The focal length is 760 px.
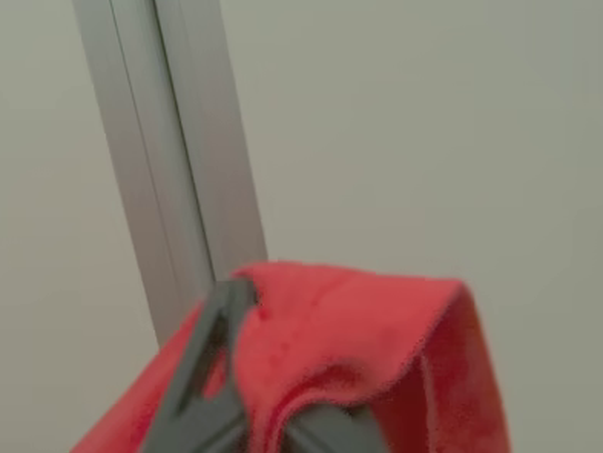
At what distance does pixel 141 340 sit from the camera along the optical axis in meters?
0.390

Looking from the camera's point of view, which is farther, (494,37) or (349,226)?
(349,226)

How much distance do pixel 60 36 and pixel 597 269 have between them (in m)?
0.272

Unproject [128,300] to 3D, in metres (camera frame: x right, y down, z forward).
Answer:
(-0.091, 0.038, 0.385)

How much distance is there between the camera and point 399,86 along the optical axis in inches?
13.21

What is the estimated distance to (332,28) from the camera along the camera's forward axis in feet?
1.093

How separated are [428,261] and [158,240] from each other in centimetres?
13.4

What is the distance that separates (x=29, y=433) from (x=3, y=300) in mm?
81

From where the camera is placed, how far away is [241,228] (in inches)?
14.30

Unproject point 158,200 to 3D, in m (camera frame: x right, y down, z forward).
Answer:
(-0.071, -0.013, 0.371)

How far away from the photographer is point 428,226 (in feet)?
1.150

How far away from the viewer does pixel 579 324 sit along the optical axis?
353mm

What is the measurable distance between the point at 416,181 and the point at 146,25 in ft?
0.474

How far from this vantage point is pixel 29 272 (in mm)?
387

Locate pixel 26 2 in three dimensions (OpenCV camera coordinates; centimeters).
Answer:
(-12.9, -10.6, 35.1)

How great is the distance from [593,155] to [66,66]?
0.245m

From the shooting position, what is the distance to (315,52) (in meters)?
0.337

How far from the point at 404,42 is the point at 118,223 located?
6.43 inches

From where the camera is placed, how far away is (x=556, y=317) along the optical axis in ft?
1.159

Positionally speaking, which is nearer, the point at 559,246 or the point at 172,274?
the point at 559,246
